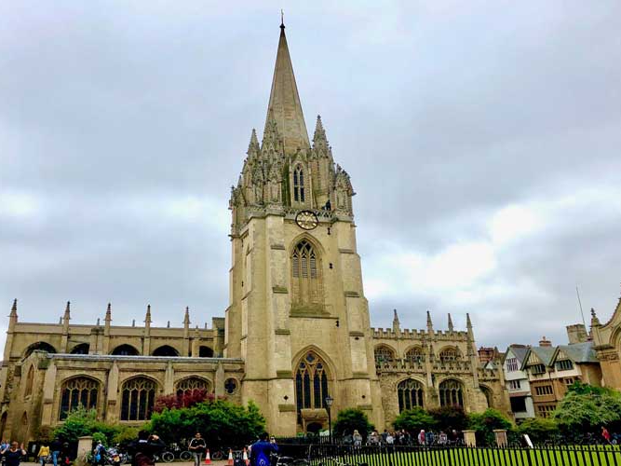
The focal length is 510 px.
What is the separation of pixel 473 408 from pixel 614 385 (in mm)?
12339

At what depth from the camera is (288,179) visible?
49.0 metres

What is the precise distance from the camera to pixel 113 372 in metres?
37.5

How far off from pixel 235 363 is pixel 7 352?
81.4ft

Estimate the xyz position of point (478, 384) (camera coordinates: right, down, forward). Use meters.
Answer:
(15.30, 13.83, 47.45)

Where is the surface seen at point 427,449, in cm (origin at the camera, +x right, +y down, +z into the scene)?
(337, 624, 1490)

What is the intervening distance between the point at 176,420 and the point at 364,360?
17.1 metres

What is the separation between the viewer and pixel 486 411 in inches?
1684

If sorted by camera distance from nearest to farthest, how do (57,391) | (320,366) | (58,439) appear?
(58,439)
(57,391)
(320,366)

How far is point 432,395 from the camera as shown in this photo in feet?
149

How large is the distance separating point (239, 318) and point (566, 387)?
33.2 m

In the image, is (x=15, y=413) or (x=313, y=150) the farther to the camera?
(x=313, y=150)

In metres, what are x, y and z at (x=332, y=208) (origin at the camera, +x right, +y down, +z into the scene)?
(2.05, -2.29, 47.57)

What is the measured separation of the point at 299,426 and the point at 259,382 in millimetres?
4592

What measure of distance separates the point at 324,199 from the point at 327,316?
11.5 metres

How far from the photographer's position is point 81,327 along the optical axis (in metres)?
53.9

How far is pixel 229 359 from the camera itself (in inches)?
1656

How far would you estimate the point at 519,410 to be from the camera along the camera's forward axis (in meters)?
59.5

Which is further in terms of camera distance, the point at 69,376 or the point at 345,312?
the point at 345,312

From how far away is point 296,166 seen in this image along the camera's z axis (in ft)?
162

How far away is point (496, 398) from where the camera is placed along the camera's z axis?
160 feet

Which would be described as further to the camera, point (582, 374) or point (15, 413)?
point (582, 374)

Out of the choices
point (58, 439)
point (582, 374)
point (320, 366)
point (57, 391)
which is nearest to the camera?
point (58, 439)
